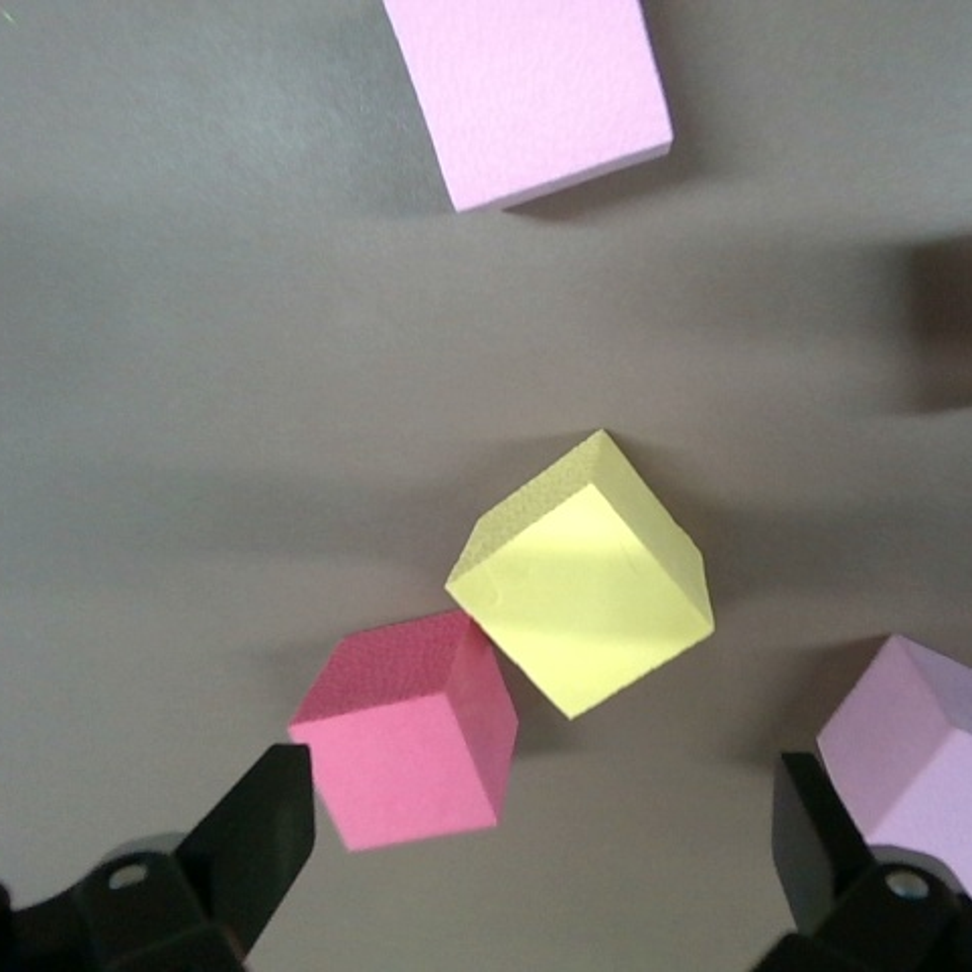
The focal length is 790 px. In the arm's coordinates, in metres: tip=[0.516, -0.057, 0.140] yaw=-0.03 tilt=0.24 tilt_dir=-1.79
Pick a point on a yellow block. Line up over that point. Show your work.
Yellow block: pixel (580, 576)
Where the gripper would land: (574, 599)
Gap right in the picture ≈ 0.002 m
Gap up in the picture ≈ 0.008 m
Picture right, in the arm's axes = (cos(yaw), sin(yaw)) = (cos(-0.03), sin(-0.03)) = (1.000, -0.030)
Picture up, in the arm's axes = (-sin(yaw), cos(yaw)) = (0.030, 1.000)
Move = gap right · picture right + gap up · picture up = 0.002 · (1.000, -0.030) + 0.008 · (0.030, 1.000) = (0.002, 0.008) m
New position = tip + move = (0.516, -0.057) + (0.002, 0.008) = (0.518, -0.049) m
Length of the move = √(0.002² + 0.008²) = 0.008 m
Lined up already (within 0.02 m)? 0.008 < 0.02, so yes
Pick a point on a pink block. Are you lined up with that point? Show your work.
Pink block: pixel (406, 719)
Where the gripper would land: (574, 599)
Gap right in the picture ≈ -0.060 m
Gap up in the picture ≈ -0.048 m
Picture right, in the arm's axes = (cos(yaw), sin(yaw)) = (cos(-0.03), sin(-0.03)) = (1.000, -0.030)
Picture up, in the arm's axes = (-sin(yaw), cos(yaw)) = (0.030, 1.000)
Move = gap right · picture right + gap up · picture up = -0.060 · (1.000, -0.030) + (-0.048) · (0.030, 1.000) = (-0.061, -0.046) m
New position = tip + move = (0.516, -0.057) + (-0.061, -0.046) = (0.455, -0.103) m
Length of the move = √((-0.061)² + (-0.046)²) = 0.076 m
Lined up (within 0.02 m)? 0.076 ≥ 0.02, so no
